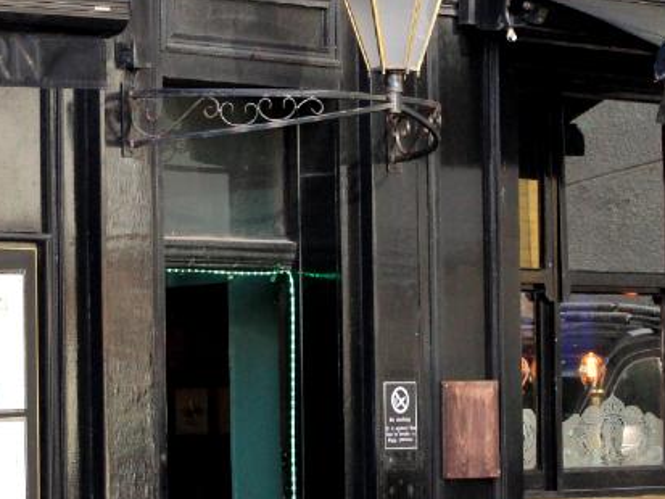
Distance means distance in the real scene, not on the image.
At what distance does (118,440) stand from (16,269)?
2.61ft

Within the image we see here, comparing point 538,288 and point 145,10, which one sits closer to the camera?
point 145,10

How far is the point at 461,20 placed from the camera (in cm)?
1063

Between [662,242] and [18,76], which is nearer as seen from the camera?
[18,76]

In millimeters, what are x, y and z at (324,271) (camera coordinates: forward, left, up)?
(10265, 35, -94)

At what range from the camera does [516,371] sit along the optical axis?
10.8 meters

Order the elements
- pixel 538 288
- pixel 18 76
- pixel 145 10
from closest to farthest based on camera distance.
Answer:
pixel 18 76, pixel 145 10, pixel 538 288

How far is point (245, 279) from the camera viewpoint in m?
10.7

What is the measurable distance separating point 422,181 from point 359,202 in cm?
34

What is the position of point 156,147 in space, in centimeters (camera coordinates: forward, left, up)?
(947, 71, 41)

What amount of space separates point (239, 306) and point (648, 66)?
2.49m

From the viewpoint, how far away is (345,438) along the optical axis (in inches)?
400

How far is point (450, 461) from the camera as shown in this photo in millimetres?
10369

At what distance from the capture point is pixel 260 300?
10707mm

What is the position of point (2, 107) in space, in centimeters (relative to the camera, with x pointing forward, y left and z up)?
(918, 130, 56)

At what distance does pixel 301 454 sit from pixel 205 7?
6.73 feet

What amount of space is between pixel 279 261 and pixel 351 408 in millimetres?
719

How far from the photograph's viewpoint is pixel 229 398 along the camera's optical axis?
431 inches

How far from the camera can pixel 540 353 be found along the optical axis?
1143 cm

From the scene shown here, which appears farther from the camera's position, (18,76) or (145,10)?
(145,10)

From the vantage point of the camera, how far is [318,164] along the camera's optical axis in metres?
10.3

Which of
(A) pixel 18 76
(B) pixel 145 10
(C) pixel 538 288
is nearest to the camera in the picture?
(A) pixel 18 76

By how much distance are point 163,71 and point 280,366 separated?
65.7 inches
